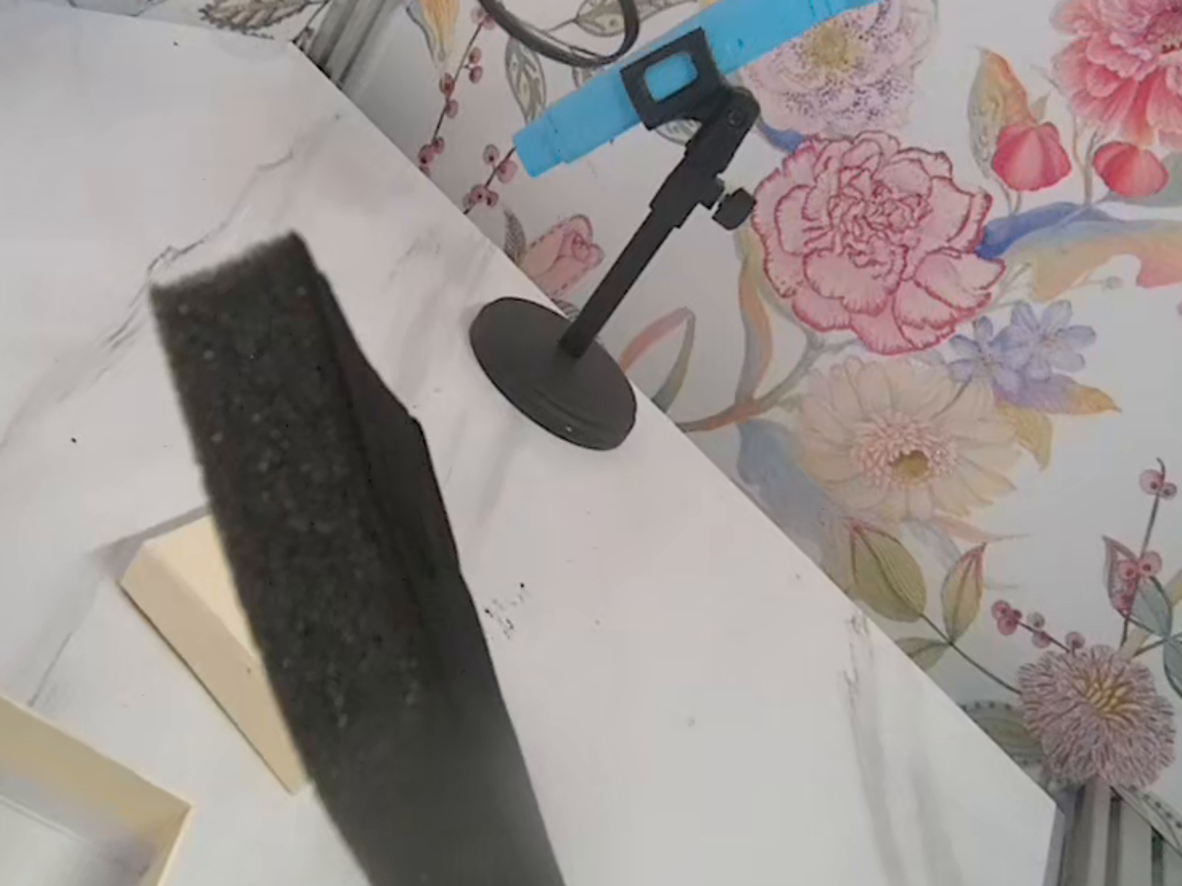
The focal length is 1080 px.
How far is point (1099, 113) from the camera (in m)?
0.630
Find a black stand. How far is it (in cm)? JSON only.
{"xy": [544, 360], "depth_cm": 62.8}
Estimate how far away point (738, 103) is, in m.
0.558
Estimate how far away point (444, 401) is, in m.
0.566
